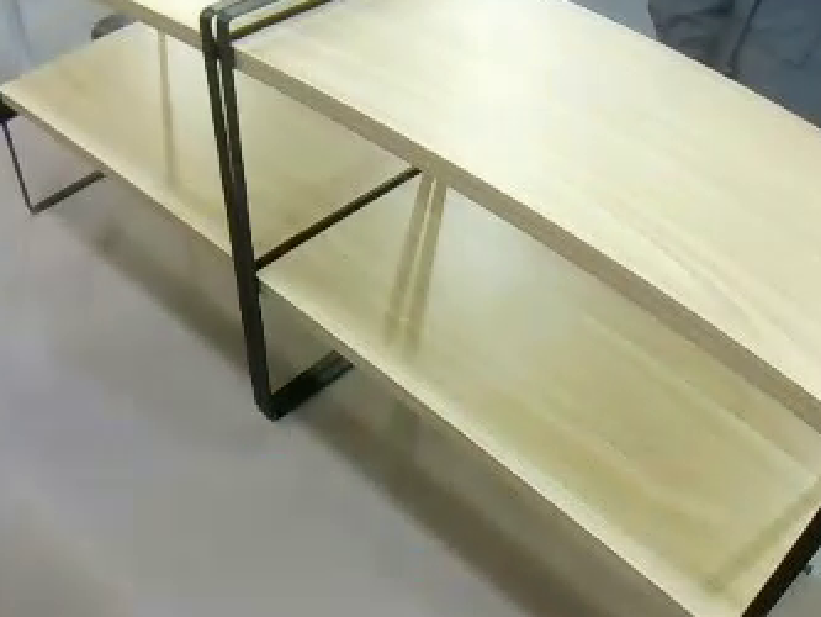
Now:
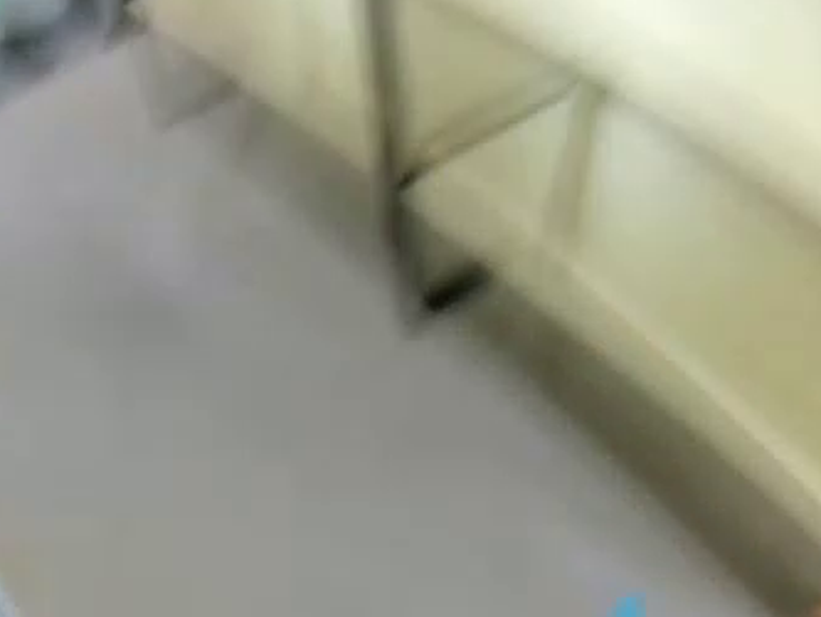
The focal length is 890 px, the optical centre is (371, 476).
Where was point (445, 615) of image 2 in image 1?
out of view
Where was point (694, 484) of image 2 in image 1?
[535, 560]
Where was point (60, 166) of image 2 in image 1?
out of view
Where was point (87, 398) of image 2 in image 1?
out of view
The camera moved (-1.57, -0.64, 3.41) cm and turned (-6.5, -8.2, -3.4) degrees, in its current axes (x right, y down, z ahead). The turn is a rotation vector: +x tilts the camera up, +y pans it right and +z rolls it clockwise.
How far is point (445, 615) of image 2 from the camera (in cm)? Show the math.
Match in image 1: out of view, so can't triangulate
Estimated depth ≈ 58.3 cm
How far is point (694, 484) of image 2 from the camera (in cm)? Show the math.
Match in image 1: (535, 560)
Lens distortion: too large to triangulate
Estimated depth ≈ 61.3 cm
